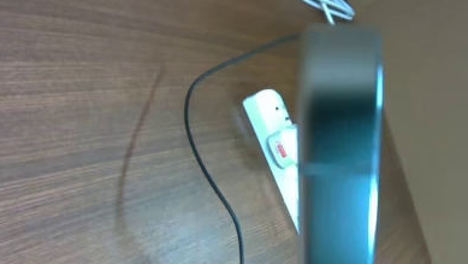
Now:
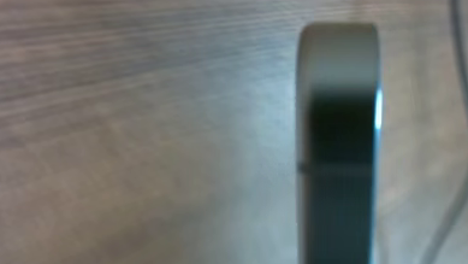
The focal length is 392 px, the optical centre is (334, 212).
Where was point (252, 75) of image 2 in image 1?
[56, 235]
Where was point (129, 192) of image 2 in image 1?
out of view
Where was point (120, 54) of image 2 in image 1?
out of view
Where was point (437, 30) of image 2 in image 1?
[206, 181]
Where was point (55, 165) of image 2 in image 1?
out of view
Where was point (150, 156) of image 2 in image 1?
out of view
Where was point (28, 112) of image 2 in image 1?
out of view
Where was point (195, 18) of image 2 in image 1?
[12, 214]
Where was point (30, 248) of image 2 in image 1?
out of view
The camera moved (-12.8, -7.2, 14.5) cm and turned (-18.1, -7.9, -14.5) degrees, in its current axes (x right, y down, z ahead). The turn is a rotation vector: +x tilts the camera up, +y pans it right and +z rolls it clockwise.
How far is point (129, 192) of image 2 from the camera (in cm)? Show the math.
Match in image 1: out of view, so can't triangulate
Depth ≈ 14.6 cm
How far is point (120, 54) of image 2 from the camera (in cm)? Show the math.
Match in image 1: out of view, so can't triangulate
Depth ≈ 13.5 cm
